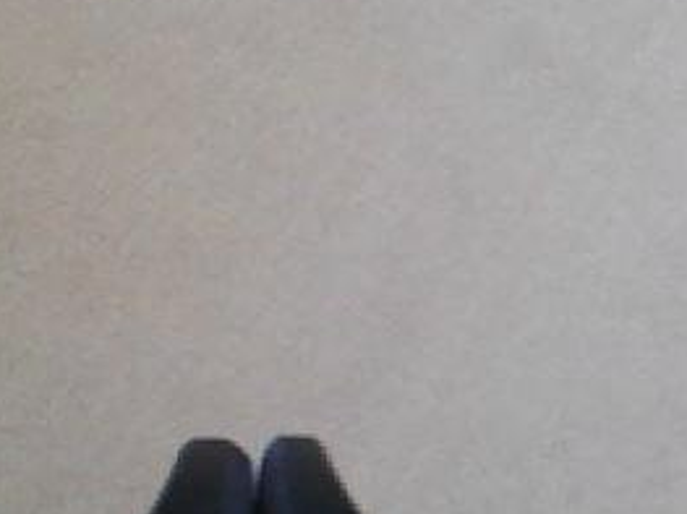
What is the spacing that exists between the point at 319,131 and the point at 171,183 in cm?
3.5

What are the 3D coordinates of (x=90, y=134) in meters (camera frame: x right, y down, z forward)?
(-0.055, -0.027, 0.278)

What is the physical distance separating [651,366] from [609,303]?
0.01 meters

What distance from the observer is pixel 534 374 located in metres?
0.26

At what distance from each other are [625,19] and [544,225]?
0.06m

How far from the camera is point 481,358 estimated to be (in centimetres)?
26.2

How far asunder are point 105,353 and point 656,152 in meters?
0.13

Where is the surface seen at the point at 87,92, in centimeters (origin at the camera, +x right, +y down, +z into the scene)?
(-5.7, -3.7, 28.3)

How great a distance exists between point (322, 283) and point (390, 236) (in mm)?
18

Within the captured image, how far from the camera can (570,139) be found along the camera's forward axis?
28.7cm

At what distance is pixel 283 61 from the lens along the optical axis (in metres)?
0.29

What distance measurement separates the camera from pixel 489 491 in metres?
0.25

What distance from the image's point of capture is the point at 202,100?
28.4 centimetres

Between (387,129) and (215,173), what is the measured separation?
40 millimetres

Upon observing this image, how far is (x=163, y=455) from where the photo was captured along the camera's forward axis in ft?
0.81

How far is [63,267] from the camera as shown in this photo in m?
0.26

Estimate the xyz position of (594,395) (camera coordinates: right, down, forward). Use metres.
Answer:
(0.049, 0.027, 0.260)

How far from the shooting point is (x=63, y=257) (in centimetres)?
26.4
